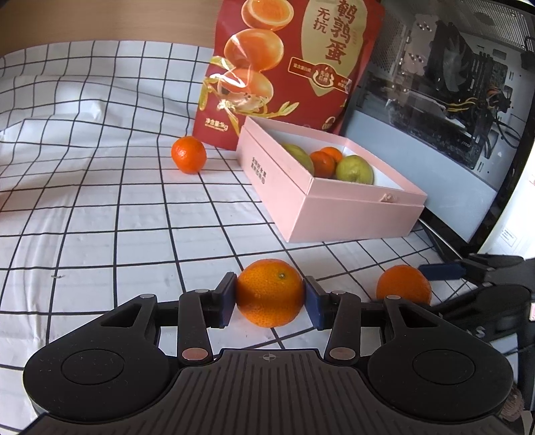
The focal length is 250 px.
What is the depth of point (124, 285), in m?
0.144
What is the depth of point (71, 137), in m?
0.259
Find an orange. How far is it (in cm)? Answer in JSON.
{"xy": [270, 292], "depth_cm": 12.5}
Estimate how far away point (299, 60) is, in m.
0.324
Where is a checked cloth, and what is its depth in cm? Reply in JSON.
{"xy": [100, 201], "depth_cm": 20.3}
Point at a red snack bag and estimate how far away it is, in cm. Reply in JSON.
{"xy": [288, 67], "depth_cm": 32.8}
